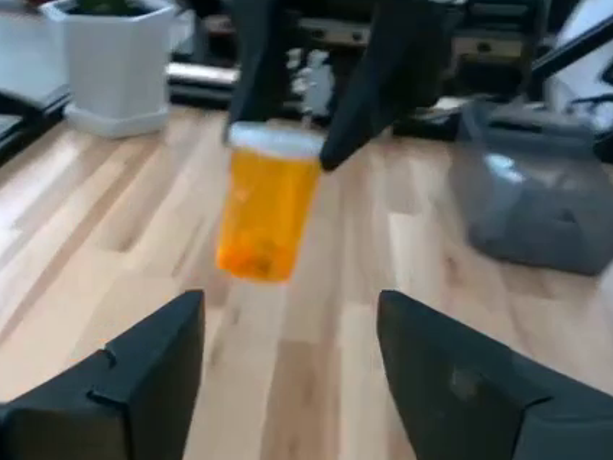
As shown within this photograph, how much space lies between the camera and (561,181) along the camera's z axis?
583 millimetres

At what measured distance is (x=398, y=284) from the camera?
40.4 centimetres

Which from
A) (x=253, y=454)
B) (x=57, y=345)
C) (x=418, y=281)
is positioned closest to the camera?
(x=253, y=454)

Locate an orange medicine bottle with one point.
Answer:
(266, 217)

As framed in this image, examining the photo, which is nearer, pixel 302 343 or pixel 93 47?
pixel 302 343

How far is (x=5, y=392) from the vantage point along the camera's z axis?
10.40 inches

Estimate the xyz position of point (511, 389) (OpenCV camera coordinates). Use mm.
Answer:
(27, 21, 65)

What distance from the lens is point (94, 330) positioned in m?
0.314

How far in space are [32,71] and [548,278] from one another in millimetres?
3646

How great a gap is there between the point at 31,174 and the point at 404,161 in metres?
0.435

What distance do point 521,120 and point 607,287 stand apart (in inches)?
8.90

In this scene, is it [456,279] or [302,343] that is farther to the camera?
[456,279]

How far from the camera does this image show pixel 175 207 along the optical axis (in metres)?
0.452

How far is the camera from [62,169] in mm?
482

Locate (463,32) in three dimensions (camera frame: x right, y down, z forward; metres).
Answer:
(0.077, -0.098, 0.241)

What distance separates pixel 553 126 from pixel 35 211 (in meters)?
0.569

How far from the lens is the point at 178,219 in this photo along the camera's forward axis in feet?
1.431

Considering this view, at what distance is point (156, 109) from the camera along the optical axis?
57.8 centimetres
